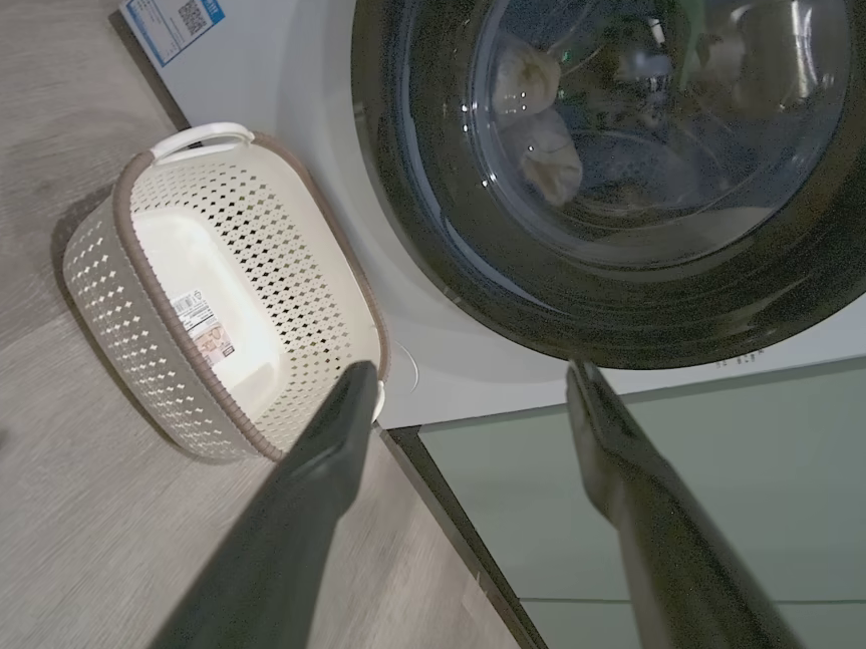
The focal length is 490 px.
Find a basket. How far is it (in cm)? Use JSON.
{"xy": [214, 275], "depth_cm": 54.3}
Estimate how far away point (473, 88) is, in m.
0.432
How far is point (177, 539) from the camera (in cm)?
44.8
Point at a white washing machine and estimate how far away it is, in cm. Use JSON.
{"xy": [767, 180], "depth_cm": 40.2}
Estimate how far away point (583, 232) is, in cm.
47.0
